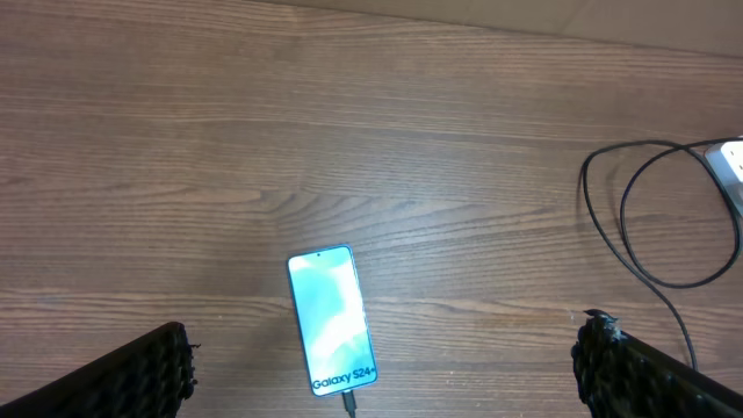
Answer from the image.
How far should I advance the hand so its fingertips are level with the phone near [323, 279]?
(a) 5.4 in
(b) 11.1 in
b
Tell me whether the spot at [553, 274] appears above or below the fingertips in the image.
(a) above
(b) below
a
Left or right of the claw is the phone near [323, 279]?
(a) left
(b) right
a
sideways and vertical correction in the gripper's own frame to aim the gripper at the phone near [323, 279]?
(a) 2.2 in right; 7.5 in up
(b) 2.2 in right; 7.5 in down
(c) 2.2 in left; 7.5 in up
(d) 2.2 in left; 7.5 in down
d
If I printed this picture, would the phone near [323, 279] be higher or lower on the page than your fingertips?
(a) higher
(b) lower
a
